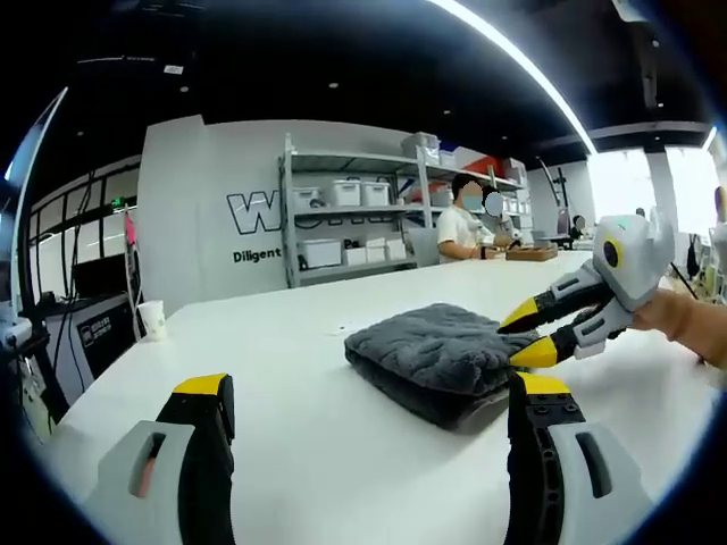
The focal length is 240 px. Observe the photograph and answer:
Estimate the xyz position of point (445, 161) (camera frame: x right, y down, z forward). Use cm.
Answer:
(103.3, -146.7, 284.8)

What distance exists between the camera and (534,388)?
0.074m

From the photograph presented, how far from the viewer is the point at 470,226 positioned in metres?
1.541

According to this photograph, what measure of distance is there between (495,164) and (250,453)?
228.99 inches

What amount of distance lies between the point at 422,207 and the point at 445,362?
8.473 feet

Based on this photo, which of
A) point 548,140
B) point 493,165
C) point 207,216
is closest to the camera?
point 207,216

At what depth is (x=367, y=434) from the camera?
0.536ft

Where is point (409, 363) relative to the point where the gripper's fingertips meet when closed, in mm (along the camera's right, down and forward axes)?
(38, 27, 67)

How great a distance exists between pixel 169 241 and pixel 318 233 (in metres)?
1.702

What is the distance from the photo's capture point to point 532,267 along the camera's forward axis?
2.920ft

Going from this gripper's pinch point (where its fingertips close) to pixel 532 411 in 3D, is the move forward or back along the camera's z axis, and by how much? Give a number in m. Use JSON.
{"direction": "back", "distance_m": 0.060}

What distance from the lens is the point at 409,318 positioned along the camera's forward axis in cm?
28.5

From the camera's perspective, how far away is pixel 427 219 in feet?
8.477

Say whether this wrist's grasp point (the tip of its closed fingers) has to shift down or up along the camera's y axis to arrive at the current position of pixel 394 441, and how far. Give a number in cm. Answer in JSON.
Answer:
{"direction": "down", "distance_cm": 8.0}

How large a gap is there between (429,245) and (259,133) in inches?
90.96

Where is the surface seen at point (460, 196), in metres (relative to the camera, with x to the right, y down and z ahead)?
(0.671, -0.545, 1.600)

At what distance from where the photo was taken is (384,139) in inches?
121.03

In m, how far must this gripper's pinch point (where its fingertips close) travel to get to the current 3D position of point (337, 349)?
0.234

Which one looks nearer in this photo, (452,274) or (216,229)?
(452,274)

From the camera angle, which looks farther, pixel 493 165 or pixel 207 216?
pixel 493 165

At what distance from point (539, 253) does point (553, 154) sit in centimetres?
532.6

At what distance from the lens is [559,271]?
2.325ft

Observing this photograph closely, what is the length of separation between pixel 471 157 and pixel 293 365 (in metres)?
4.950

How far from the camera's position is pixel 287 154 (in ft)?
6.124

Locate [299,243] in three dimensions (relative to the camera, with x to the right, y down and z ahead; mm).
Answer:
(-695, -288, 2352)

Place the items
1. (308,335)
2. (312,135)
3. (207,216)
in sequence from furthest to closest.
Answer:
(312,135) > (207,216) > (308,335)
